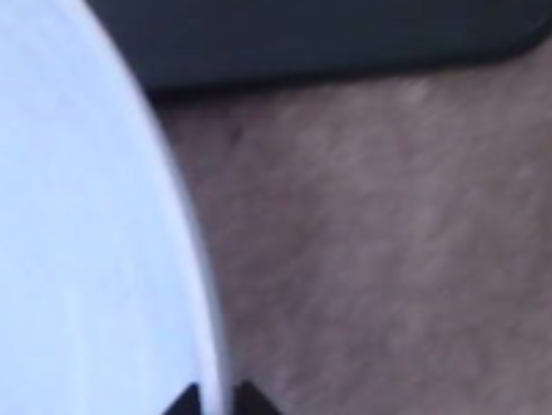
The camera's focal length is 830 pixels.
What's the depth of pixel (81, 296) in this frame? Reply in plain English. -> 14.3 cm, roughly.
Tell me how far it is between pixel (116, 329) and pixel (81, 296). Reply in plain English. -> Somewhere around 0.9 cm.
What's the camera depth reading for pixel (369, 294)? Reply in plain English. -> That's 23.5 cm.
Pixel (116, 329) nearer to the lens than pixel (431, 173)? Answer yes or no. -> Yes.
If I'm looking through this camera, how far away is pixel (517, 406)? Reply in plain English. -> 21.2 cm, roughly.
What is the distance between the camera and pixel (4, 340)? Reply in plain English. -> 15.5 cm or so.
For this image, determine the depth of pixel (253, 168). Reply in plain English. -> Maybe 26.2 cm.
